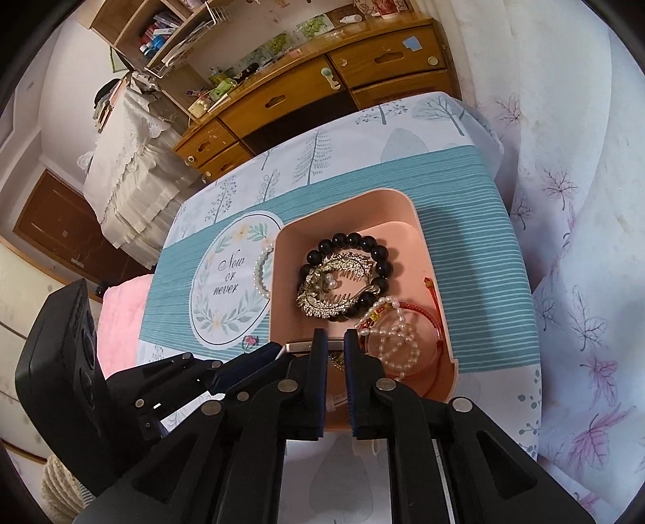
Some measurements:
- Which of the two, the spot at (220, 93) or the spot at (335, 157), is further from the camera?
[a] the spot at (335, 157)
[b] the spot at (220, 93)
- b
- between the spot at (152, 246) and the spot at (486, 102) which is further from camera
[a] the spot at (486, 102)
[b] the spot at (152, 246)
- b
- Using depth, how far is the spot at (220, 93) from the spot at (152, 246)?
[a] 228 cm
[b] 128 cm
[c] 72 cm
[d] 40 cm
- b
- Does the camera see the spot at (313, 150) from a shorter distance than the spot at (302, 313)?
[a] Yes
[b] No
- b
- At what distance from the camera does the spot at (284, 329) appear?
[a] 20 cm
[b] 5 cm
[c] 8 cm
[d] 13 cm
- a
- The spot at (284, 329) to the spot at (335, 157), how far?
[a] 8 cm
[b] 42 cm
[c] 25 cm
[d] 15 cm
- c
